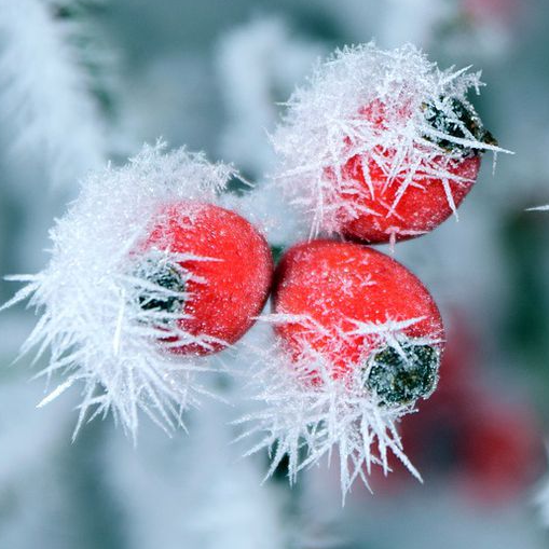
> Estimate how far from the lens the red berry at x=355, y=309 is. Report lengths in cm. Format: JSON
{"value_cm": 8.9}
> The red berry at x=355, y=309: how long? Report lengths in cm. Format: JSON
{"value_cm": 1.3}
